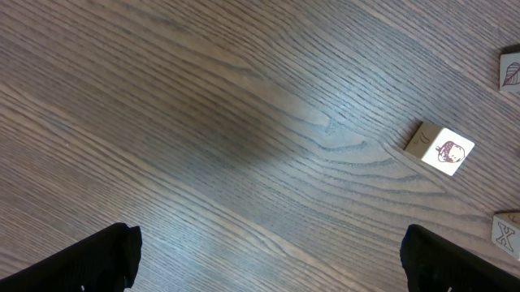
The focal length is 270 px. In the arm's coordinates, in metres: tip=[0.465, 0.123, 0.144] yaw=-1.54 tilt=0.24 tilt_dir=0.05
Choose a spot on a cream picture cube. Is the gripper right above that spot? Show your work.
Cream picture cube: at (508, 75)
Spot straight below the gripper: (261, 149)
Error right in the picture ≈ 0.200 m
Error up in the picture ≈ 0.067 m
Picture right, in the arm's axes = (cos(yaw), sin(yaw)) = (cos(-1.54), sin(-1.54)) = (0.031, -1.000)
Picture up, in the arm's axes = (-sin(yaw), cos(yaw)) = (1.000, 0.031)
Move = error right * picture right + error up * picture up = 0.200 * (0.031, -1.000) + 0.067 * (1.000, 0.031) = (0.073, -0.198) m
Target = tip + move = (0.465, 0.123) + (0.073, -0.198) = (0.538, -0.075) m
Length of the move = sqrt(0.073^2 + (-0.198)^2) = 0.211 m
Lined up (within 0.02 m)? 0.211 >= 0.02, so no
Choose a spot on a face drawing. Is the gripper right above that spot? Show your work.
Face drawing: at (452, 154)
Spot straight below the gripper: (261, 149)
Error right in the picture ≈ 0.151 m
Error up in the picture ≈ 0.005 m
Picture right, in the arm's axes = (cos(yaw), sin(yaw)) = (cos(-1.54), sin(-1.54)) = (0.031, -1.000)
Picture up, in the arm's axes = (-sin(yaw), cos(yaw)) = (1.000, 0.031)
Move = error right * picture right + error up * picture up = 0.151 * (0.031, -1.000) + 0.005 * (1.000, 0.031) = (0.010, -0.151) m
Target = tip + move = (0.465, 0.123) + (0.010, -0.151) = (0.475, -0.028) m
Length of the move = sqrt(0.010^2 + (-0.151)^2) = 0.151 m
Lined up (within 0.02 m)? 0.151 >= 0.02, so no
